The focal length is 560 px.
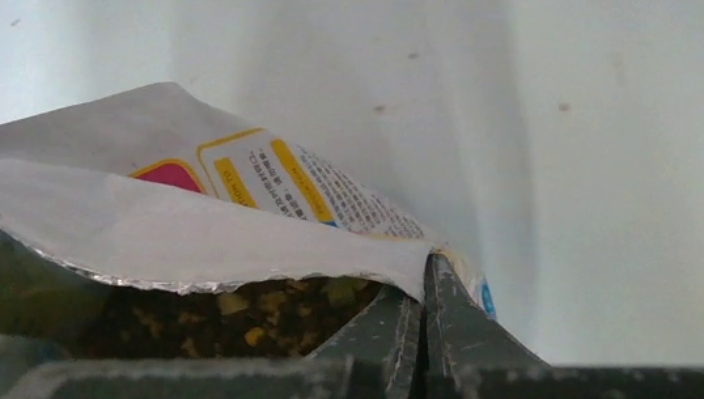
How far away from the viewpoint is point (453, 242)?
1.271ft

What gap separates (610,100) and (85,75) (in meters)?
0.448

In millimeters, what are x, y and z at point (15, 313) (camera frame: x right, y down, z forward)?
(-101, 35, 184)

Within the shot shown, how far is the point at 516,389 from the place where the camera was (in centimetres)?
3.3

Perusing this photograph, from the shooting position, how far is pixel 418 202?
0.402m

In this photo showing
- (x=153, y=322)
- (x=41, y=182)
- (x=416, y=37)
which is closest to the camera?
(x=41, y=182)

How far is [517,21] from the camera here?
0.398 metres

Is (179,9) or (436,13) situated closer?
(436,13)

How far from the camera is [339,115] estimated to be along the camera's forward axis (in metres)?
0.437

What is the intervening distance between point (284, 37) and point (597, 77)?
247mm

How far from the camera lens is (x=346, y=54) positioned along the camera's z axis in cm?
44.4

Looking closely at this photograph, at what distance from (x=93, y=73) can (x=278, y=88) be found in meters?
0.186

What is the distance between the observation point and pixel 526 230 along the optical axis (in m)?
0.370

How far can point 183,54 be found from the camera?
501mm

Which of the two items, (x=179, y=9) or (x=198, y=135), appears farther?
(x=179, y=9)

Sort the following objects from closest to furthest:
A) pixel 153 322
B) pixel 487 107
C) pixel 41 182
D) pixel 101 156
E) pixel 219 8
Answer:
pixel 41 182, pixel 101 156, pixel 153 322, pixel 487 107, pixel 219 8

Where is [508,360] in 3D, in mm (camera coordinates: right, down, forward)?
(22, 23, 78)

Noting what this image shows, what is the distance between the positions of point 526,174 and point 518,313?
9.4 centimetres

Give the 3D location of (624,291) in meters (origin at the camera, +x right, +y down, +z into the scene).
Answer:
(0.175, 0.059, 0.340)

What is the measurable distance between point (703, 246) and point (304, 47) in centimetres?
32.6

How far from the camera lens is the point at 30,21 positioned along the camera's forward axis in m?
0.573

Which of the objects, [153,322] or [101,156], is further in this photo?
[153,322]

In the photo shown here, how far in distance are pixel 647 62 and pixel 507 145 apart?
0.362 feet
